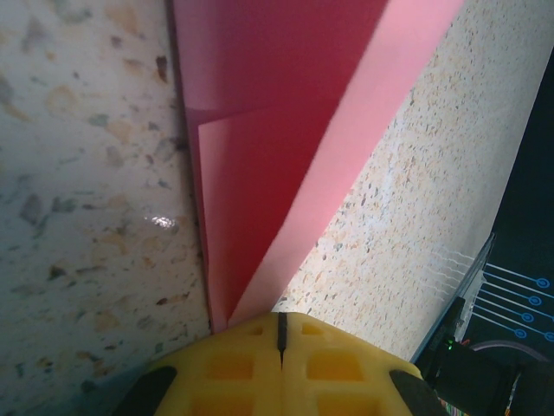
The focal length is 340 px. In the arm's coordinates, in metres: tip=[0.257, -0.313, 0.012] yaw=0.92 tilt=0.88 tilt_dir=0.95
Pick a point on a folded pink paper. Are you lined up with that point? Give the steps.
Folded pink paper: at (260, 174)
Where the gripper would land if lowered vertically: (270, 324)
Gap right in the image ≈ -0.014 m
Gap up in the image ≈ 0.051 m
Image right, in the arm's axes = (cos(yaw), sin(yaw)) = (cos(0.92), sin(0.92)) = (0.606, 0.796)
Image up, in the arm's axes = (-sin(yaw), cos(yaw)) = (-0.796, 0.606)
Move = gap right × image right + gap up × image up = -0.014 × (0.606, 0.796) + 0.051 × (-0.796, 0.606) = (-0.049, 0.020) m
New position = tip + move = (0.257, -0.313) + (-0.049, 0.020) = (0.208, -0.293) m
Length of the move = √((-0.049)² + 0.020²) = 0.053 m
Lined up (within 0.02 m)? 0.053 ≥ 0.02, so no
